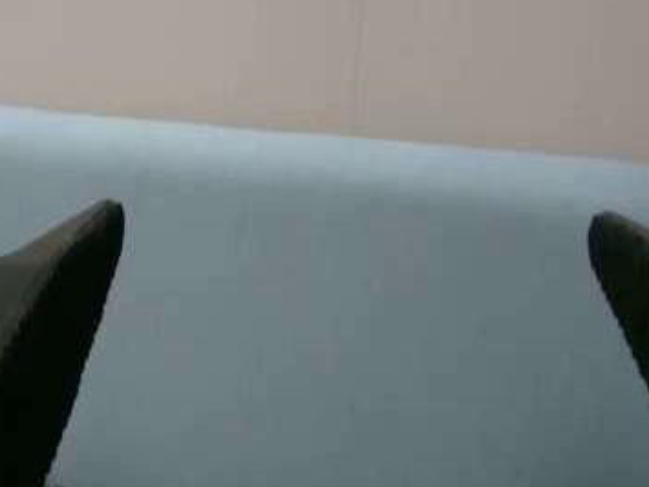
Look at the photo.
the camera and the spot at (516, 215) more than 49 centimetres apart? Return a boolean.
True
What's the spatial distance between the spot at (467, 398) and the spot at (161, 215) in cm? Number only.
42.2
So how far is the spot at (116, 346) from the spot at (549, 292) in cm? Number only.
54.8
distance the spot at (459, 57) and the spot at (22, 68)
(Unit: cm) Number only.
60.7
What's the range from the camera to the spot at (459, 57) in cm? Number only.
80.3
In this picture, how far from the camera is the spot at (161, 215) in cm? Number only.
73.3
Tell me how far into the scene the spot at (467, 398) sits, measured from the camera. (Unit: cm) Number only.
76.3
